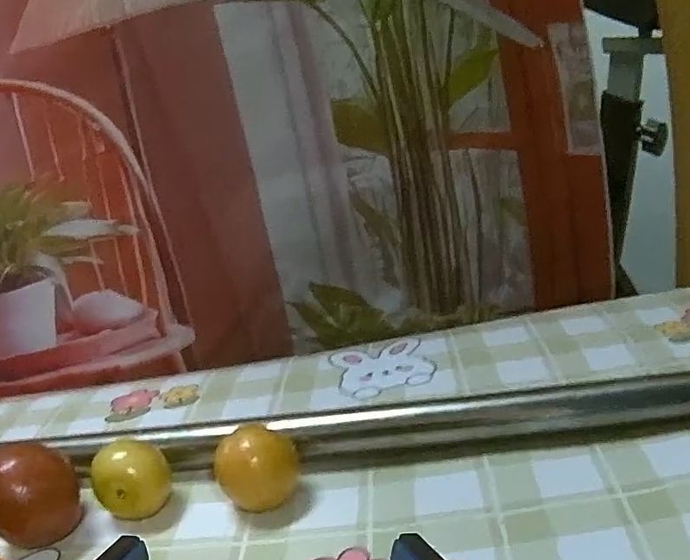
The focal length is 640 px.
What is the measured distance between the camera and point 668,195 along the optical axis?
892 millimetres

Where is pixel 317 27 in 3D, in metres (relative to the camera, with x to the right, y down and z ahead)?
(-0.022, -0.263, 0.635)

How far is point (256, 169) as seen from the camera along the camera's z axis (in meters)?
0.680

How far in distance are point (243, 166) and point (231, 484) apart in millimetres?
424

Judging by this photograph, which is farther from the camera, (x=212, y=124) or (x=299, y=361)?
(x=212, y=124)

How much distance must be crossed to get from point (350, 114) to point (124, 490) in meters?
0.462

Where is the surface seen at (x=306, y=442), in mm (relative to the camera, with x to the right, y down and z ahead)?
(-22, 93, 365)

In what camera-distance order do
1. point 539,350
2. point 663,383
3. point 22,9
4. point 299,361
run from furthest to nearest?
point 22,9 → point 299,361 → point 539,350 → point 663,383

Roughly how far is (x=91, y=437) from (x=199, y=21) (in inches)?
17.32

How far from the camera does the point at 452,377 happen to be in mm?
447

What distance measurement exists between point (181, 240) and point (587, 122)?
1.540 ft

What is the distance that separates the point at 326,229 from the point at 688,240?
1.234 feet

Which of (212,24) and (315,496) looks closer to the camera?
(315,496)

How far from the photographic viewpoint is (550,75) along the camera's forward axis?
659 millimetres

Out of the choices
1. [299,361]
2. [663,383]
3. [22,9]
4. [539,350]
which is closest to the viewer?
[663,383]

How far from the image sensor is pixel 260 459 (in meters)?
0.324

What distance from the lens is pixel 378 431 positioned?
359mm

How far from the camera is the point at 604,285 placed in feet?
2.379

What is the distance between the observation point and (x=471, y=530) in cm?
29.5

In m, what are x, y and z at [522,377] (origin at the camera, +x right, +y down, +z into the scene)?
(0.122, 0.063, 0.428)

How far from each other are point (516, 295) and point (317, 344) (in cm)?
23.7

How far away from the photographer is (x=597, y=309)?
51.9 cm

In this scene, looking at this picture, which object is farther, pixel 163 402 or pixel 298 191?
pixel 298 191
